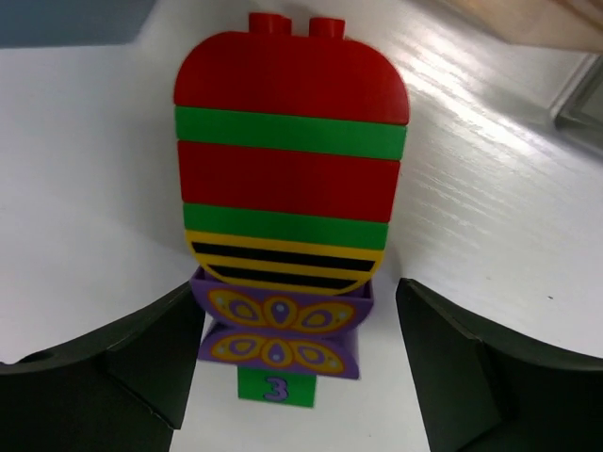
The table @ 86,169 closer than the spot at 473,349?
no

What's the distance to the spot at 149,282 from the camera position?
164 millimeters

Is it more than 73 millimeters from the camera to the spot at 206,239?
yes

Is the spot at 89,227 further back in the scene than the spot at 563,119?
yes

